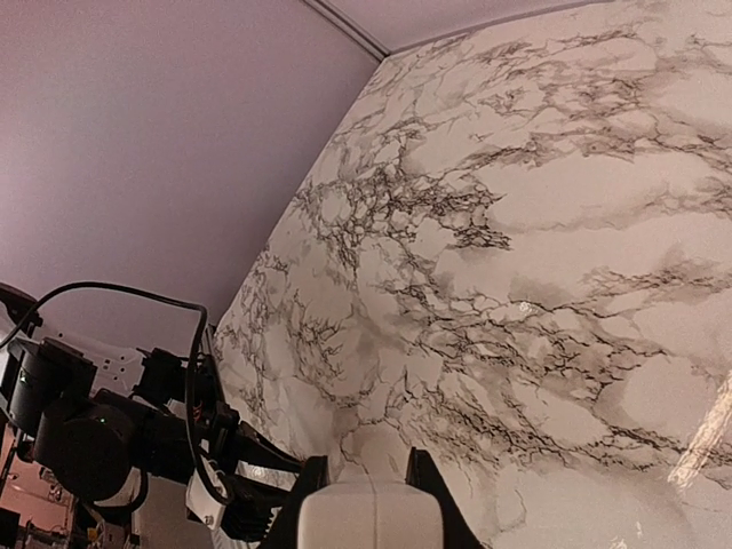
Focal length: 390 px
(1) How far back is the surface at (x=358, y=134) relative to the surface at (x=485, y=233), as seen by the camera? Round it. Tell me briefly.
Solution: About 33 cm.
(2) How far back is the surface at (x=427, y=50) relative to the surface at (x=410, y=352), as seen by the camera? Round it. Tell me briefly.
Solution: About 27 cm.
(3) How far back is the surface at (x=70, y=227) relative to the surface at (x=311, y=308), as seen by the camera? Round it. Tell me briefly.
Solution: About 14 cm.
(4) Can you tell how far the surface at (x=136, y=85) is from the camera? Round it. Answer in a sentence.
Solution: The depth is 63 cm.
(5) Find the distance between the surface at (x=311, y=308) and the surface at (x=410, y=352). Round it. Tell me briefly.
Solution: About 20 cm apart.
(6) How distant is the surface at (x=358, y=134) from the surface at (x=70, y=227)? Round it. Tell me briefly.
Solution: Around 60 cm.
